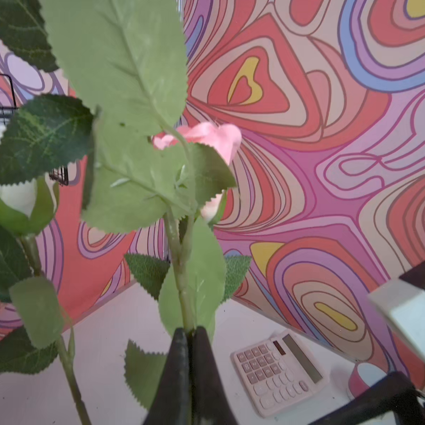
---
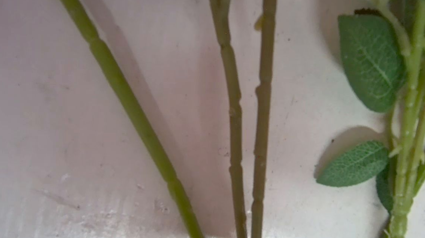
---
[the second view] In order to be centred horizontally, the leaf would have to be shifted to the left.
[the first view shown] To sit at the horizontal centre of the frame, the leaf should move right.
